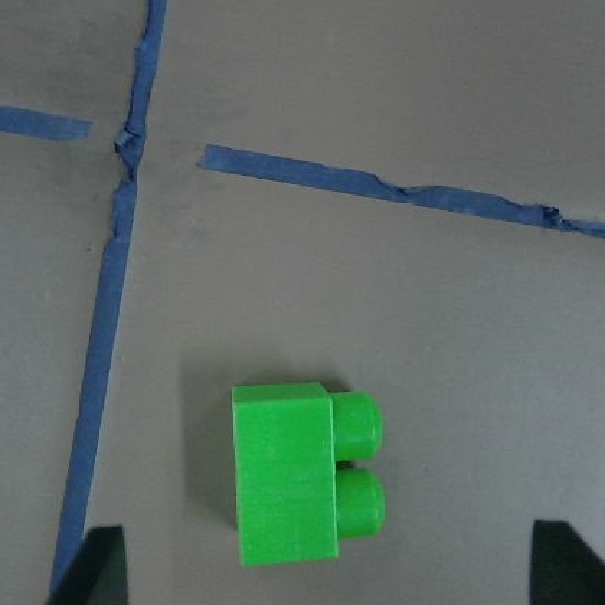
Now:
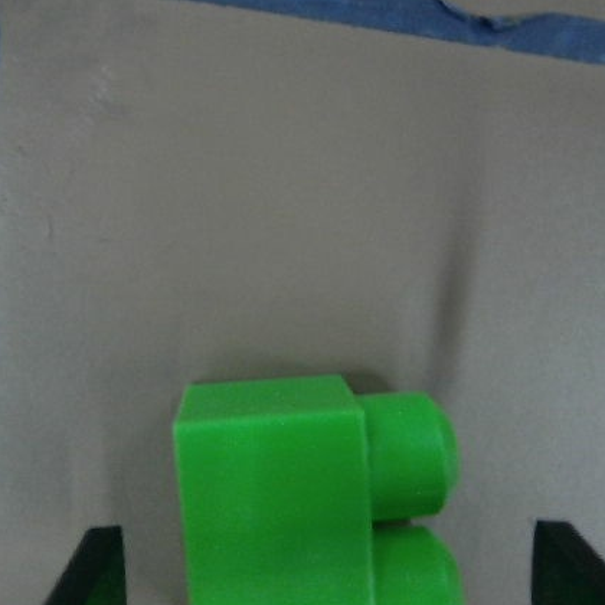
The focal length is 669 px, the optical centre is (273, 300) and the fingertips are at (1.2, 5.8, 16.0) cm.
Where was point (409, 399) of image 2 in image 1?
[357, 395]
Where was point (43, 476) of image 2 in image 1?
[148, 437]
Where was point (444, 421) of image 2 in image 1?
[375, 408]
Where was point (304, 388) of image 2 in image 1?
[299, 389]
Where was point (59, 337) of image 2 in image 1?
[161, 358]
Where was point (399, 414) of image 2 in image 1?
[351, 403]
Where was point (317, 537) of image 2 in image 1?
[306, 467]
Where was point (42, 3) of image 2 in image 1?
[161, 175]
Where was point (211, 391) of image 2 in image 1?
[248, 388]
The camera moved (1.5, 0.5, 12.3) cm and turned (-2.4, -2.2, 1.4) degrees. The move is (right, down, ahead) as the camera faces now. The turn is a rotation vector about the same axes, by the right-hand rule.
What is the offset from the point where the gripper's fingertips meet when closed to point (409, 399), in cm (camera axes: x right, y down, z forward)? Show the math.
Same point in image 1: (357, 395)
Lens distortion: small
Corrected for the turn = (357, 395) rotated by (2.4, 2.2, -1.4) degrees = (385, 365)
Shift in y = 365 - 399 = -34 px
Pixels from centre = 365 - 300 = 65 px
Depth = (focal length * move down - pixels from centre * move ahead) / shift = (669 * 0.5 - 65 * 12.3) / (-34) = (334.5 - 799.5) / (-34) = -465 / (-34) = 13.7 cm
Right of the camera = (x - centre x) * depth / focal length = (409 - 273) * 13.7 / 669 = 2.8 cm
Down from the camera = (y - centre y) * depth / focal length = (399 - 300) * 13.7 / 669 = 2.0 cm
From the fingertips = (right, down, depth) - fingertips = (2.8, 2.0, 13.7) - (1.2, 5.8, 16.0) = (1.6, -3.8, -2.3) cm
If I closed now, would that point be between the fingertips? no
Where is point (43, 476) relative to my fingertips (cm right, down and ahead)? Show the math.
Same point in image 1: (148, 437)
Lens distortion: small
Corrected for the turn = (148, 437) rotated by (2.4, 2.2, -1.4) degrees = (178, 410)
Shift in x = 178 - 43 = 135 px
Pixels from centre = 178 - 273 = -95 px
Depth = (focal length * move right - pixels from centre * move ahead) / shift = (669 * 1.5 - (-95) * 12.3) / 135 = (1003.5 - (-1168.5)) / 135 = 2172 / 135 = 16.1 cm
Right of the camera = (x - centre x) * depth / focal length = (43 - 273) * 16.1 / 669 = -5.5 cm
Down from the camera = (y - centre y) * depth / focal length = (476 - 300) * 16.1 / 669 = 4.2 cm
From the fingertips = (right, down, depth) - fingertips = (-5.5, 4.2, 16.1) - (1.2, 5.8, 16.0) = (-6.7, -1.6, 0.1) cm
If I closed now, would that point be between the fingertips? no
